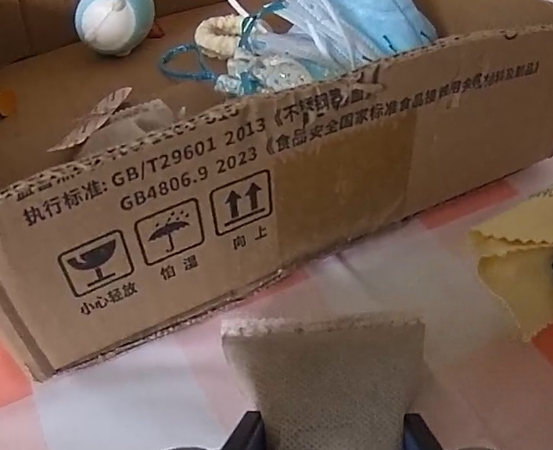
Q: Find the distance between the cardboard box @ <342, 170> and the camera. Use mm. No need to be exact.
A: approx. 191 mm
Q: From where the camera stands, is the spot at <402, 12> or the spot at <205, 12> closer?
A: the spot at <402, 12>
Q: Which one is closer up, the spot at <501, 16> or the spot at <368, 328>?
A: the spot at <368, 328>
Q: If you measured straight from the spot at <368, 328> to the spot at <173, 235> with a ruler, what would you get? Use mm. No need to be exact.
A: approx. 63 mm
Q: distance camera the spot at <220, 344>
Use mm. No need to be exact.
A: approx. 195 mm
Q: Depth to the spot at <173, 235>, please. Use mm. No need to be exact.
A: approx. 172 mm
